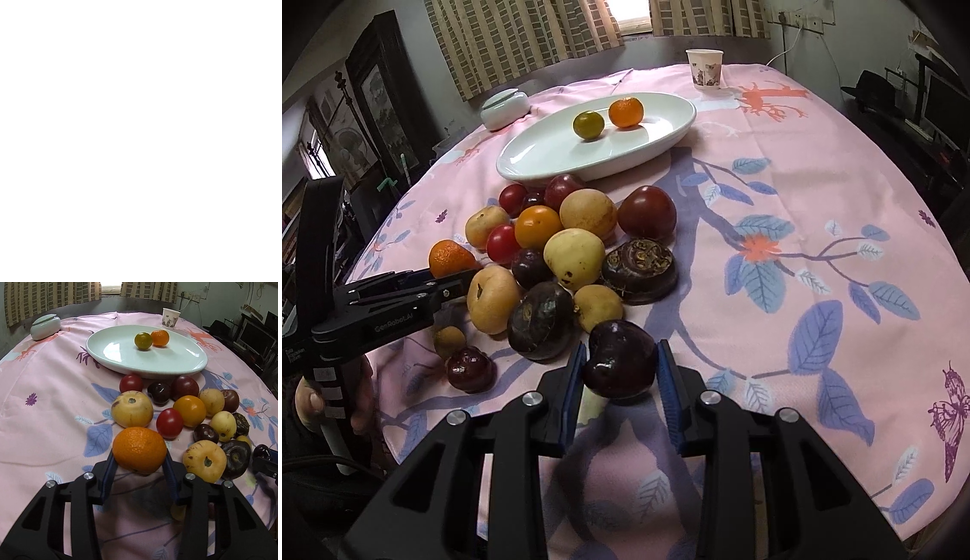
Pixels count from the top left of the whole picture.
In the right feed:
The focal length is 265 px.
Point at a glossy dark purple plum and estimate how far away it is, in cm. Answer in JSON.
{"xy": [618, 358], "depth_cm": 10.4}
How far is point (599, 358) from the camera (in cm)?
10.4
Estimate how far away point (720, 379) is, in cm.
11.6
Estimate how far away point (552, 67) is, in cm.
94.3
